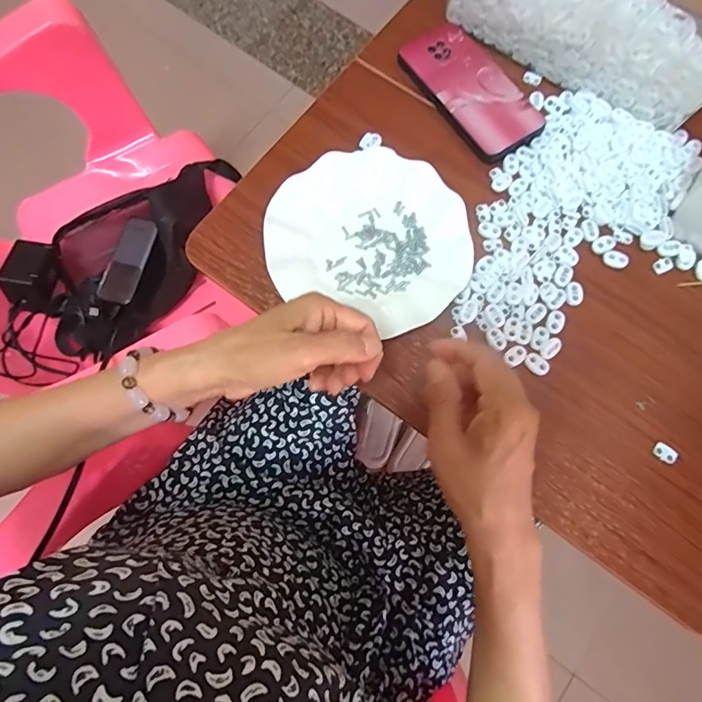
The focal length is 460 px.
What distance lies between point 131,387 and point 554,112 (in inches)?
18.90

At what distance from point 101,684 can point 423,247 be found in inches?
15.17

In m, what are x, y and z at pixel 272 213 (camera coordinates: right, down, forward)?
(-0.072, -0.127, 0.425)

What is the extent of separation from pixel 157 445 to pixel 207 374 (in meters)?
0.249

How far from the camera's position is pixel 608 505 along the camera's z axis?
384 mm

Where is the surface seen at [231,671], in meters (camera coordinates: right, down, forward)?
(-0.059, 0.159, 0.225)

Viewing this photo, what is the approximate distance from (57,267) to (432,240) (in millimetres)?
560

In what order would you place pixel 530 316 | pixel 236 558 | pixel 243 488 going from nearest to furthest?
pixel 236 558 → pixel 530 316 → pixel 243 488

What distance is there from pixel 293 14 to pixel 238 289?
42.91 inches

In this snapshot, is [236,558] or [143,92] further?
[143,92]

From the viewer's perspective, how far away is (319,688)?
246 millimetres

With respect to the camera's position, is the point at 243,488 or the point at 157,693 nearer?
the point at 157,693

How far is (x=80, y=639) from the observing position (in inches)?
8.04

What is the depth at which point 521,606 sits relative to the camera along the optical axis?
0.289 meters

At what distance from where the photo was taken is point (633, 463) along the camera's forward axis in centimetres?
39.0

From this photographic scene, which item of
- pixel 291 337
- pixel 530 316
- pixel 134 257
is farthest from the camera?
pixel 134 257

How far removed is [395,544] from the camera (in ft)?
1.573

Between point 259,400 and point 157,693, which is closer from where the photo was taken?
point 157,693

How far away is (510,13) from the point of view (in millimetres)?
462

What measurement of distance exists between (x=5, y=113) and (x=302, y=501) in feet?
2.379

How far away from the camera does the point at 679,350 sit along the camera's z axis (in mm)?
411

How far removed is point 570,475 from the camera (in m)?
0.389

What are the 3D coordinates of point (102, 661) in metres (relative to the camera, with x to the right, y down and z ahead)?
(-0.110, 0.138, 0.204)
